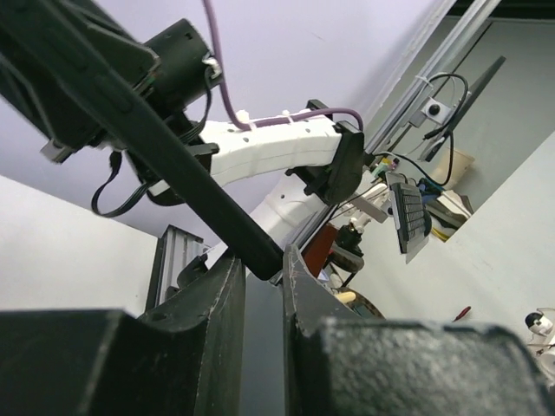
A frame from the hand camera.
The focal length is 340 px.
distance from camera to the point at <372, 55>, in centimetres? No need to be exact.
78 cm
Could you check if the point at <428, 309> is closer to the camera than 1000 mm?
No
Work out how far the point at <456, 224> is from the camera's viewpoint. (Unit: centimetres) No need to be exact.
248 cm
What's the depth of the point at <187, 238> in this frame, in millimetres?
830 mm
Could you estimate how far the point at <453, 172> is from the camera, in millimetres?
2710 mm
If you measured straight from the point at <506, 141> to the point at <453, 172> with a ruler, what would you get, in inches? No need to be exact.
16 in
